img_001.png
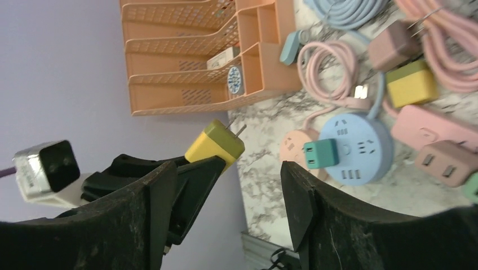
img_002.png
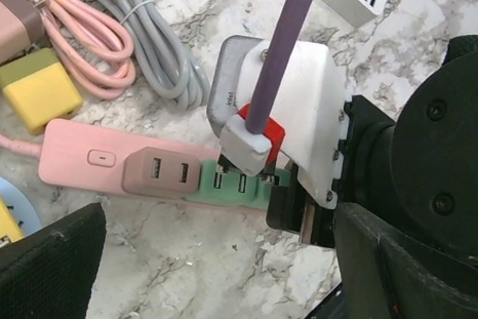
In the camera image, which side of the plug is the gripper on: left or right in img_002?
right
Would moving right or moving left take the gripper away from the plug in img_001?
left
